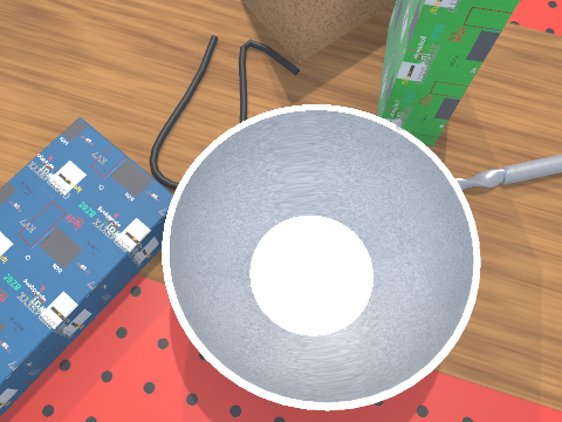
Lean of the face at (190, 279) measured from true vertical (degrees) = 27
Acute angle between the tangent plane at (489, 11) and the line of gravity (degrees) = 0
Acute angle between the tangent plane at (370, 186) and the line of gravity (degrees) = 41
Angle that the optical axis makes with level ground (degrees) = 69
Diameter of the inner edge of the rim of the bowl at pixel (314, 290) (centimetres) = 16
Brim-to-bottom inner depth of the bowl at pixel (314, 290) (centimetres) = 6
